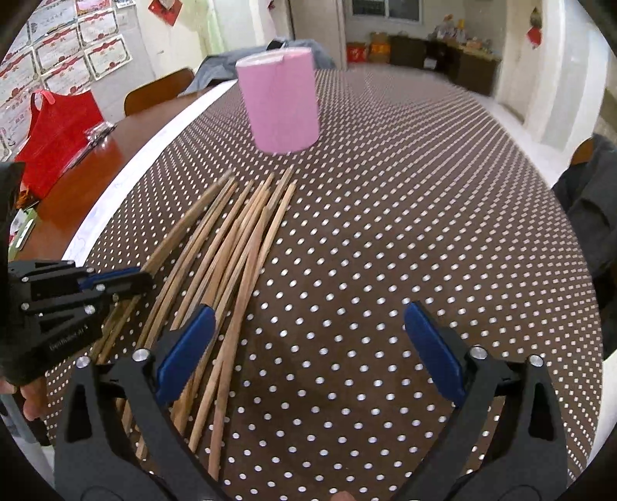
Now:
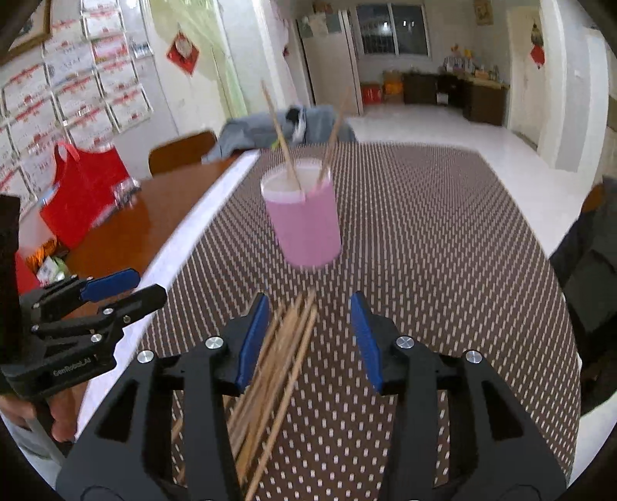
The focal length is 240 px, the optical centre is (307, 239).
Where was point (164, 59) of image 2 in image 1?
[145, 11]
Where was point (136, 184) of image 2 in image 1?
[109, 125]
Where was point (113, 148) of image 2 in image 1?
[89, 93]
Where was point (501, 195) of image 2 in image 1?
[488, 122]
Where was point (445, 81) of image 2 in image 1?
[434, 48]
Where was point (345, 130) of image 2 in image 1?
[328, 62]
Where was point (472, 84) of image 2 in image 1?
[462, 52]
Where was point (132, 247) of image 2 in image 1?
[100, 171]
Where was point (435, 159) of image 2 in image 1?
[419, 87]
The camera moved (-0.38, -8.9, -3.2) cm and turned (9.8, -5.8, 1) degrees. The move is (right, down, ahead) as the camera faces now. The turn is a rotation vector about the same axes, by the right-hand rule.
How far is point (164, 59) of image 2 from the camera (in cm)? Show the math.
Match in image 1: (145, 11)
Lens distortion: too large to triangulate
Depth by eye ≈ 104.9 cm
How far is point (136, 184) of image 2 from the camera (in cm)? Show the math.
Match in image 1: (109, 125)
Lens distortion: too large to triangulate
Depth by eye ≈ 74.1 cm
